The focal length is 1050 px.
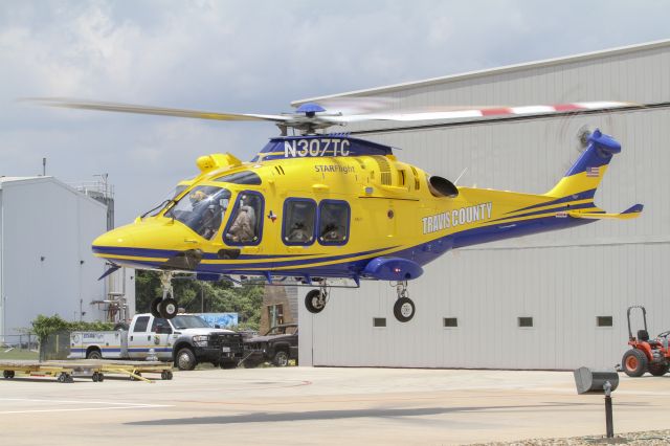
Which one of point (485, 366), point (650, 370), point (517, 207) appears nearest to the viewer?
point (517, 207)

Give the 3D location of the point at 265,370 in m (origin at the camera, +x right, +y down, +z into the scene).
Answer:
(-2.28, 4.82, 34.38)

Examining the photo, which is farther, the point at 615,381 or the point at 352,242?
the point at 352,242

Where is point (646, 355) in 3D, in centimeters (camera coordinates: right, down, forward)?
(784, 333, 2641)

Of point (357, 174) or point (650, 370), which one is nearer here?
point (357, 174)

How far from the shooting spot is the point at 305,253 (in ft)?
61.2

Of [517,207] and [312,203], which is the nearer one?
[312,203]

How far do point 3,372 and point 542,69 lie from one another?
18.2 metres

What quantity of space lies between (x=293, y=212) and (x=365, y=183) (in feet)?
5.66

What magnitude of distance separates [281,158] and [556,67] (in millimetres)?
15318

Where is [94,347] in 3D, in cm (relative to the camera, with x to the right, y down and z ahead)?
(-811, 419, 3541)

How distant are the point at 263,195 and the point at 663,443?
321 inches

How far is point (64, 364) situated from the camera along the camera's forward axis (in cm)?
2756

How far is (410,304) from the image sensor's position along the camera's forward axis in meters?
20.3

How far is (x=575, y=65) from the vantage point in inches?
1235

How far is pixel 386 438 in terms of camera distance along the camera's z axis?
1367cm

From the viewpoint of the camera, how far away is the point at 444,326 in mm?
33562

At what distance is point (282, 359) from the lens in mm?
36844

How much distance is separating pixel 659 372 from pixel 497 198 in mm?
8053

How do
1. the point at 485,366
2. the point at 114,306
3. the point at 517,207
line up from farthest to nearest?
the point at 114,306, the point at 485,366, the point at 517,207

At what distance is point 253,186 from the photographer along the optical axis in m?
17.9

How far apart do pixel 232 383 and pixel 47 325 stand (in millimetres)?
27496

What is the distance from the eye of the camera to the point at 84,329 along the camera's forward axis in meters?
52.8
